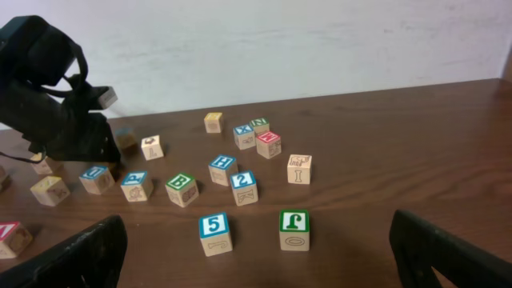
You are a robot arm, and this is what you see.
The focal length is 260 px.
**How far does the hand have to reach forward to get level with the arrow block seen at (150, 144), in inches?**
Roughly 12.9 inches.

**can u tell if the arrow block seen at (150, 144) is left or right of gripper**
Left.

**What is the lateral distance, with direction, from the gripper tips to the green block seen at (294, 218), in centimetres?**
Right by 4.1 centimetres.

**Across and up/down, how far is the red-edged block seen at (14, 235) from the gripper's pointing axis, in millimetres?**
Left by 282 millimetres; down by 154 millimetres.

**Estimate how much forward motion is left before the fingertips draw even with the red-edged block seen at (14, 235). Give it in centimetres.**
Roughly 15.7 centimetres.

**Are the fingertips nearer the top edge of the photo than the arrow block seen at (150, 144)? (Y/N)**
N.

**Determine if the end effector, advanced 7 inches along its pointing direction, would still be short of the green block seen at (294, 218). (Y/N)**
N.

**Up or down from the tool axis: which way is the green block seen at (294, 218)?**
Down.

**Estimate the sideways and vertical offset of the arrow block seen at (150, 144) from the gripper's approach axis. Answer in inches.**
Left by 7.0 inches; down by 4.5 inches.

